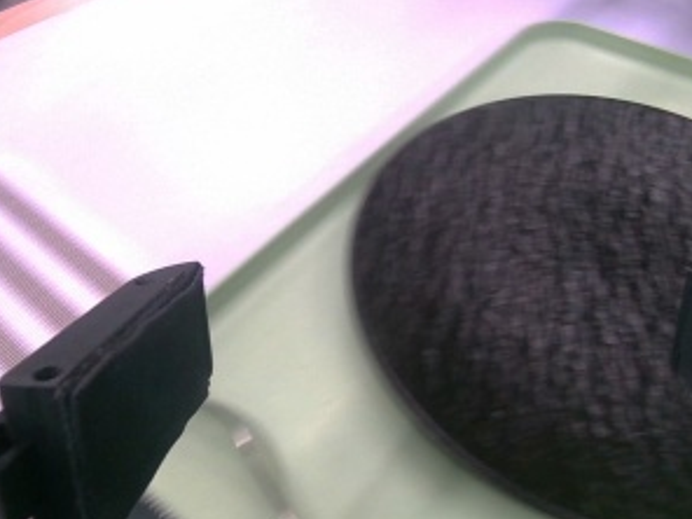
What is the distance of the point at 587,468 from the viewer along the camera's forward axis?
0.157 meters

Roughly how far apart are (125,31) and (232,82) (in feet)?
0.385

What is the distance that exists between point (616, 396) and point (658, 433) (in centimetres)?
1.7

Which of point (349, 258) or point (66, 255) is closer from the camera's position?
point (349, 258)

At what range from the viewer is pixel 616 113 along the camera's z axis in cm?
25.2

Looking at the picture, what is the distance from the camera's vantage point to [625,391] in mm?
173

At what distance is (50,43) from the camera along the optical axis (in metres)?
0.380

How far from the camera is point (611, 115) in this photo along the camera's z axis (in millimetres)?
251

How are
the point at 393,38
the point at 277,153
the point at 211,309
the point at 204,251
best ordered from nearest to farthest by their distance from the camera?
the point at 211,309, the point at 204,251, the point at 277,153, the point at 393,38

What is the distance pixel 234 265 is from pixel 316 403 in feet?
0.263

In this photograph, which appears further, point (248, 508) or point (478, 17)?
point (478, 17)

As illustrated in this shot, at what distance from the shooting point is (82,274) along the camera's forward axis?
243 millimetres

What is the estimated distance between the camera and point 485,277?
20.6cm

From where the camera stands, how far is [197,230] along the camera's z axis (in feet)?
0.835

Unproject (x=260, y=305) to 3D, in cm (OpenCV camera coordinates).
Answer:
(-3.6, 1.9, 22.0)

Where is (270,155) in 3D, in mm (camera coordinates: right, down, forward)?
(-42, -58, 285)

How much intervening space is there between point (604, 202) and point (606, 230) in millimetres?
16

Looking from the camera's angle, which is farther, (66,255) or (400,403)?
(66,255)

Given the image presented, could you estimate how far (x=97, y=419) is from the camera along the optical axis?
6.5 cm

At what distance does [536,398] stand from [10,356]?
0.684 ft

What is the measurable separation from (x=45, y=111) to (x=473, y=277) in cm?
28.5

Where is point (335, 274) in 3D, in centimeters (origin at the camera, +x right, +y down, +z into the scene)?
(-0.4, 0.7, 22.7)

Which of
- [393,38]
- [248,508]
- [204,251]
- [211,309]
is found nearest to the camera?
[248,508]
